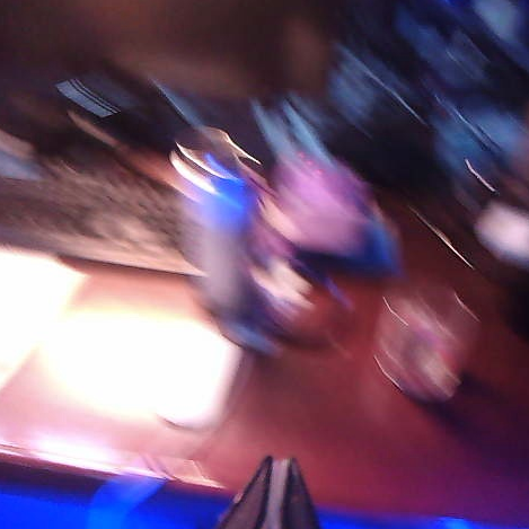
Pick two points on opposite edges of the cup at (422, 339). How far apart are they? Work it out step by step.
Real span ~ 11.2 cm
Edges: (378, 324), (469, 356)
Span in the image = sqrt((469 - 378)**2 + (356 - 324)**2) = 96 px
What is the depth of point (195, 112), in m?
0.93
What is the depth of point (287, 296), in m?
0.65
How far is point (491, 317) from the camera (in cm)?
65.4
